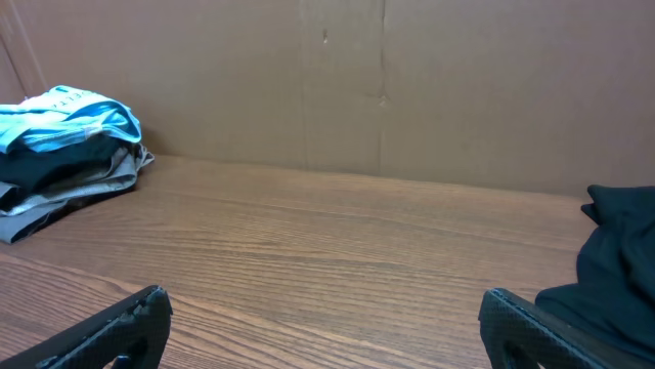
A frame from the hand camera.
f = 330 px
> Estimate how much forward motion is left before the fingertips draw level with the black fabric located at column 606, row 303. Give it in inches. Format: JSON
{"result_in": 6.8}
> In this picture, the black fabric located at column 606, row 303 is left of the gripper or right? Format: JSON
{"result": "right"}
